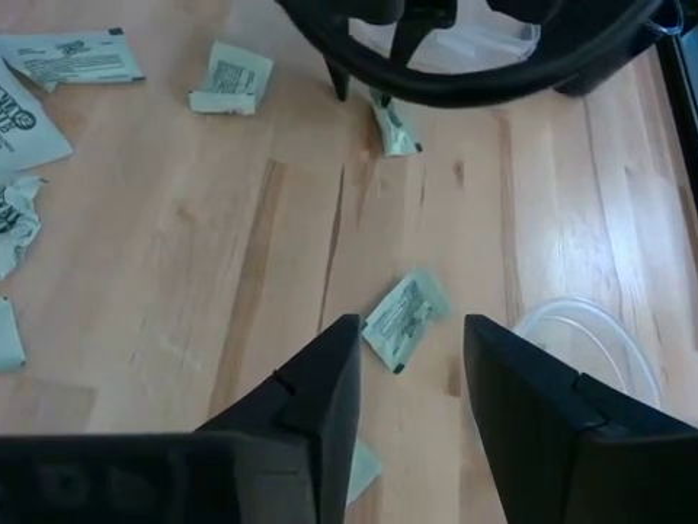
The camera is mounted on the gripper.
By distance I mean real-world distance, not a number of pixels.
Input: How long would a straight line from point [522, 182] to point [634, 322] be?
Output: 5.3 inches
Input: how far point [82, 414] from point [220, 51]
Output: 8.1 inches
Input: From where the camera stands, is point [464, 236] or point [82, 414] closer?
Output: Point [82, 414]
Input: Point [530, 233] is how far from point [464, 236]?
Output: 2.3 inches
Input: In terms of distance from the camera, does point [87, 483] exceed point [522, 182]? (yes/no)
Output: No
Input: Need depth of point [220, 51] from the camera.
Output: 11.0 inches
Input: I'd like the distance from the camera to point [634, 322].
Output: 13.4 inches
